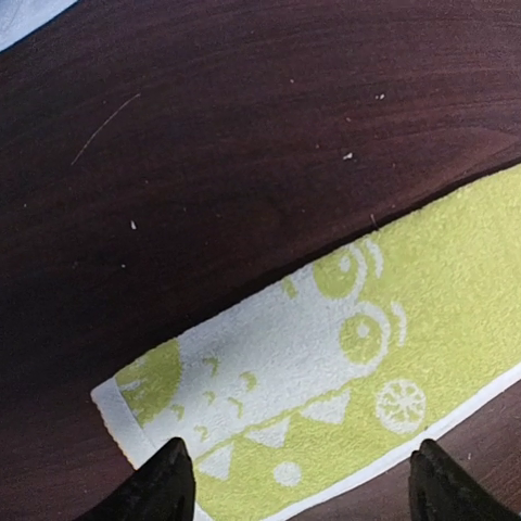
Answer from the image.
TCP to the cloth at [29, 15], side/vertical/depth components?
189 millimetres left; 181 millimetres up; 157 millimetres forward
I want to know how far the towel at [308, 388] is from the camera.
179 millimetres
